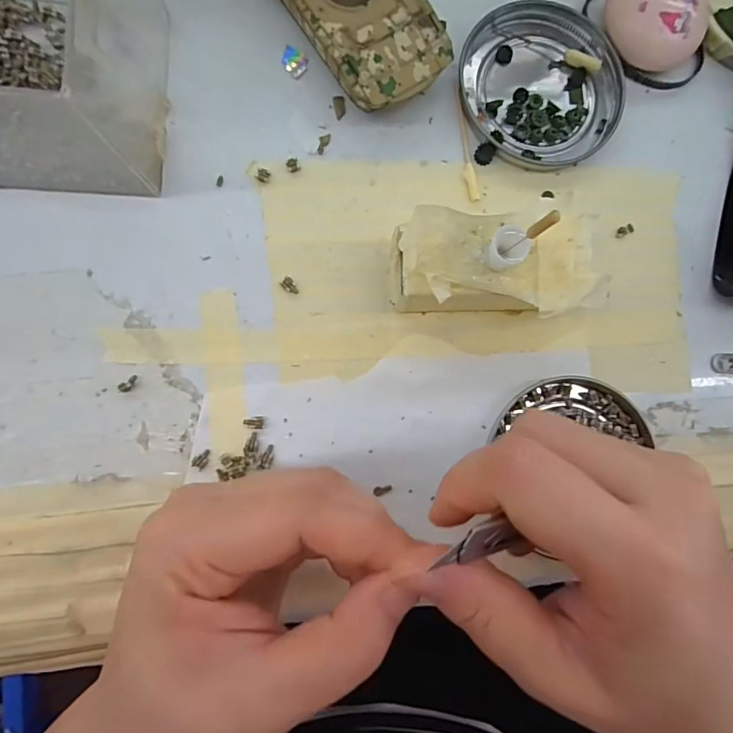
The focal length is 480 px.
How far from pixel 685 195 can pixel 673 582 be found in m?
0.203

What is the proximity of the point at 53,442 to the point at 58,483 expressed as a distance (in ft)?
0.055

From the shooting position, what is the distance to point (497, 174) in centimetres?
22.6

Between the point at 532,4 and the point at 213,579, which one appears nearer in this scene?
the point at 213,579

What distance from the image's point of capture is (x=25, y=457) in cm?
21.6

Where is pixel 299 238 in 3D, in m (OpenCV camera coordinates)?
(-0.028, -0.057, 0.223)

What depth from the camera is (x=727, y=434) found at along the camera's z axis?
21.6 centimetres

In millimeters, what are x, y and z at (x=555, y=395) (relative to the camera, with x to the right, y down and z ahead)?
(89, 14, 217)

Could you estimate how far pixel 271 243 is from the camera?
223 millimetres

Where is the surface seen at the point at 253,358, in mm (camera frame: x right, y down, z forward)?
(-48, -3, 219)

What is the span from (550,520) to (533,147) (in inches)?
7.37

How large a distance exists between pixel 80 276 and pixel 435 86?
18.0 centimetres

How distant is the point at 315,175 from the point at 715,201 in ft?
0.653

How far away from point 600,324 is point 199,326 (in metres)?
0.184

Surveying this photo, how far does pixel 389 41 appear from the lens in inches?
8.19

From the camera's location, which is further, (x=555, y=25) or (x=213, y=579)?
(x=555, y=25)

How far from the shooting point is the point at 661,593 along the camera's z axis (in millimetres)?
105

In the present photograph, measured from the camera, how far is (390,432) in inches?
8.49

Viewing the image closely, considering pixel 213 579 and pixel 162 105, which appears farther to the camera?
pixel 162 105

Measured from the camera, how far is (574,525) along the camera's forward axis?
112 millimetres

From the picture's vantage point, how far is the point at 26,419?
0.712 ft
